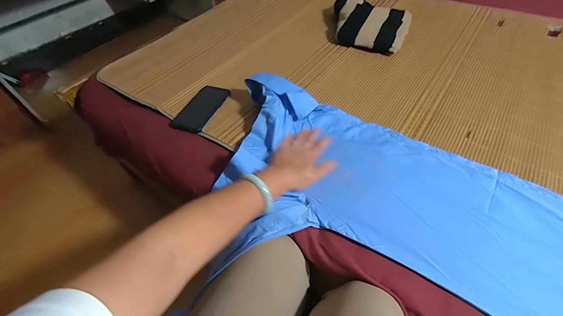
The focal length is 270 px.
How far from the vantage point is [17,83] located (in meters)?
1.594

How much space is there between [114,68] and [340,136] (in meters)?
0.656

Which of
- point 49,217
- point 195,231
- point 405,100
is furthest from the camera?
point 49,217

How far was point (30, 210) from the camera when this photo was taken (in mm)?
1075

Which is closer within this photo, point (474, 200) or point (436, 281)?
point (436, 281)

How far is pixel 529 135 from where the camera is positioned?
1.863 feet

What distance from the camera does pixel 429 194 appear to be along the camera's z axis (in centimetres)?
49.4

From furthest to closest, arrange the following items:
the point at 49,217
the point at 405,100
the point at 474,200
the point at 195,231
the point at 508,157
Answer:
1. the point at 49,217
2. the point at 405,100
3. the point at 508,157
4. the point at 474,200
5. the point at 195,231

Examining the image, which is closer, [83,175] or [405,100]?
[405,100]

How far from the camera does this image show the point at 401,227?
0.462m

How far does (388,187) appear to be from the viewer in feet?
1.690

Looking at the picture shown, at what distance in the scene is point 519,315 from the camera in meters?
0.369

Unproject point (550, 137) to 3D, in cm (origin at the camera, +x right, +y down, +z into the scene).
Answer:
(55.9, -4.3, 56.1)

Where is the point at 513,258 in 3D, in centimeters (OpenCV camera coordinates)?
(36.1, 15.7, 42.0)

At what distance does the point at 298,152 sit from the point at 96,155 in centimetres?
102.3

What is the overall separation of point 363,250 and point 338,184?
12.8cm

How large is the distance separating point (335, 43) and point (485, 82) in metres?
0.412

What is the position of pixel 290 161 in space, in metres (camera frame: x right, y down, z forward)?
(0.016, 0.006, 0.504)

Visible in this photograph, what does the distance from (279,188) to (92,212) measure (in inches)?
40.02

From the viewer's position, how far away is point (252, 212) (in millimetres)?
410

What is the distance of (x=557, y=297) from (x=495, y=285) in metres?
0.079

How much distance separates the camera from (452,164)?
0.520 meters

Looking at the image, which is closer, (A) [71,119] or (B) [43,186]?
(B) [43,186]
